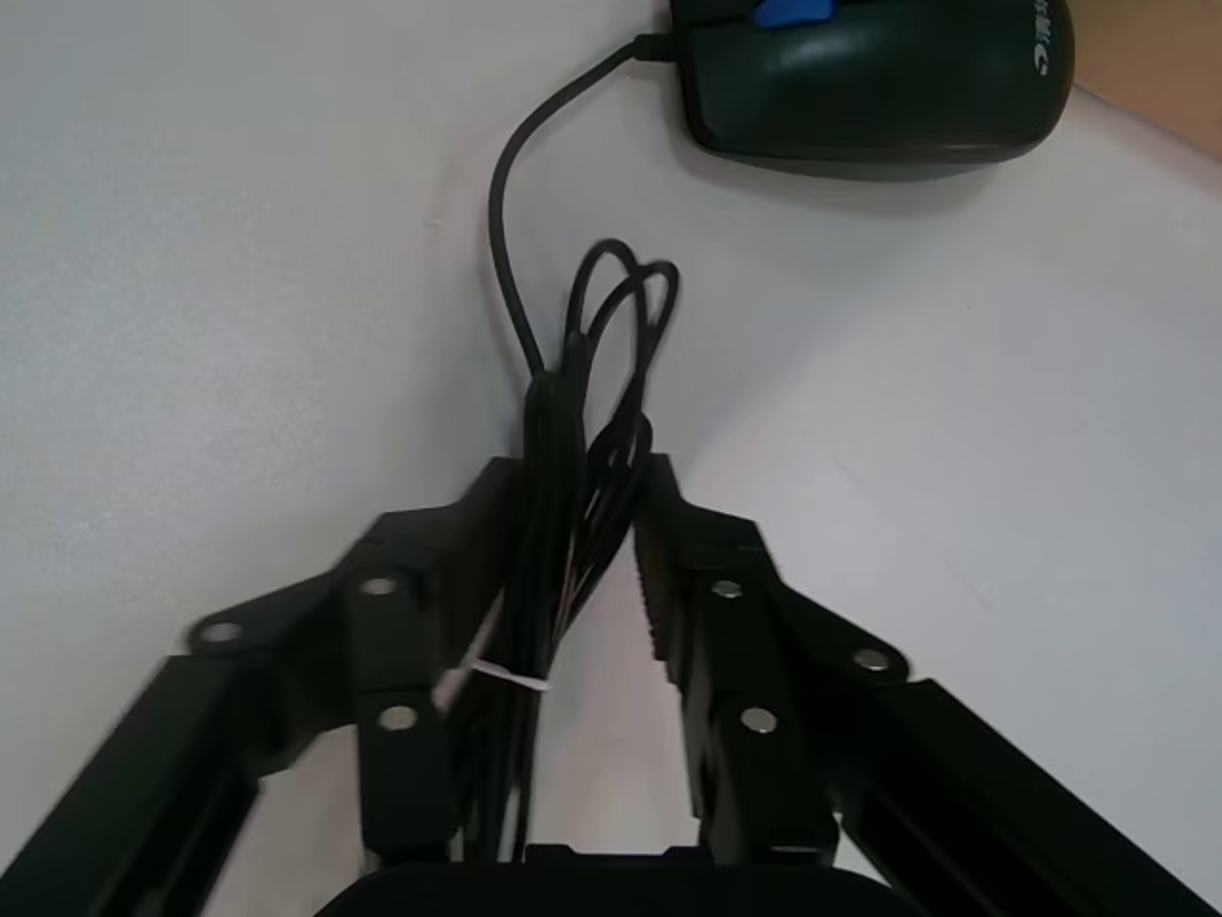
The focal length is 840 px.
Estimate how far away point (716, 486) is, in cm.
19.1
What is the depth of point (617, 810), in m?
0.180
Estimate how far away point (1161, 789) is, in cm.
21.2
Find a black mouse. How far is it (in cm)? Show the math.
Location: (854, 86)
Opposite edges: (682, 89), (1068, 89)
Size in pixels = 1068 - 682 = 386 px
Physical size: about 9.1 cm
Depth = focal length * physical size / size in pixels = 840 * 9.1 / 386 = 19.8 cm
